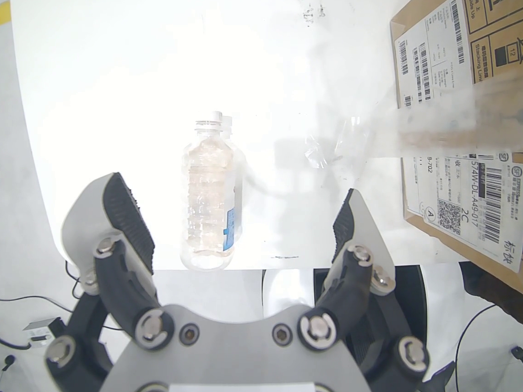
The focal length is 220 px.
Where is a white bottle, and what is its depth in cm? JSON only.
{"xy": [208, 160], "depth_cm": 25.2}
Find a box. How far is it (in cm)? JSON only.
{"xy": [465, 26], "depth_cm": 14.2}
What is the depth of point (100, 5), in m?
0.265
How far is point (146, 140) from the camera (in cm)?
29.3
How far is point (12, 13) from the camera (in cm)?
28.0
